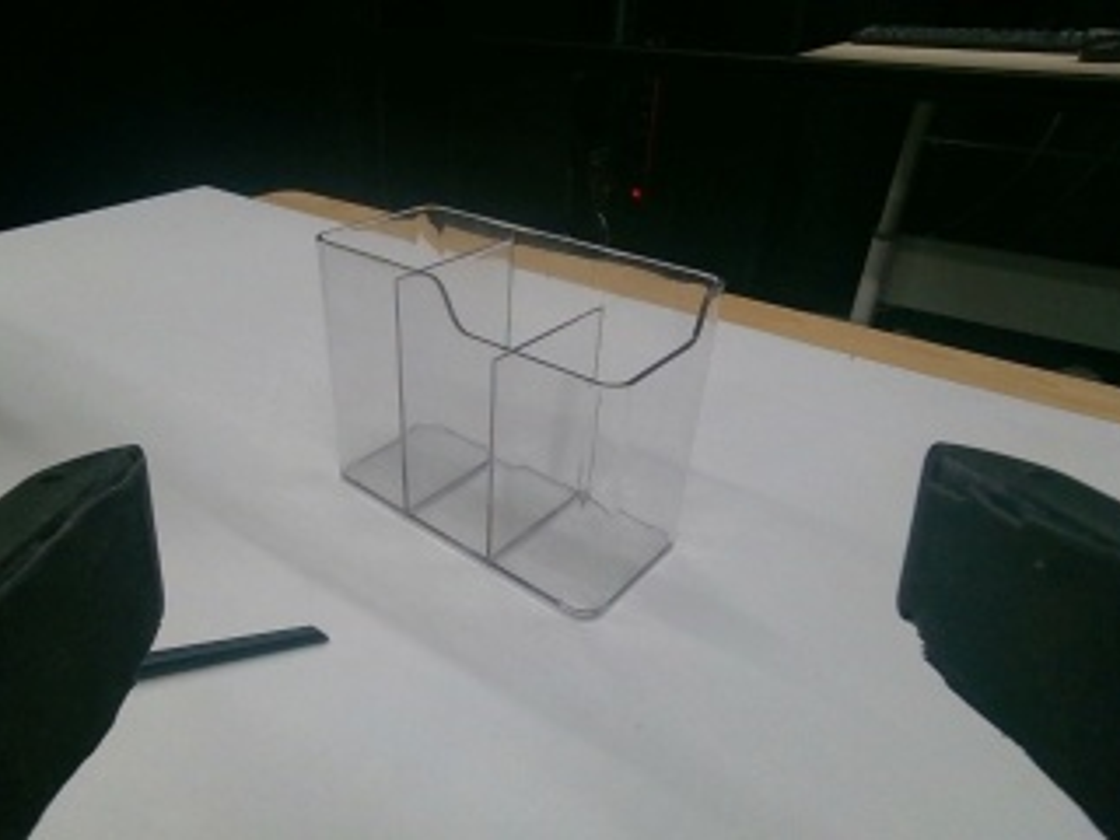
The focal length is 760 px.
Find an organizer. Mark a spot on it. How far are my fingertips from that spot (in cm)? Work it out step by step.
Where the fingertips would meet: pixel (517, 464), depth ≈ 11.2 cm
Organizer: pixel (523, 421), depth ≈ 22.7 cm
Forward = object depth − fingertip depth = 22.7 − 11.2 = 11.5 cm
Right of the fingertips ≈ 1.1 cm
Down from the fingertips ≈ -0.6 cm
Straight-line distance = √(forward² + right² + down²) = √(11.5² + 1.1² + (-0.6)²) = 11.6 cm
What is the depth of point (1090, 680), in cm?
6.6
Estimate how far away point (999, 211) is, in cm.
159.4
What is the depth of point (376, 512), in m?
0.296
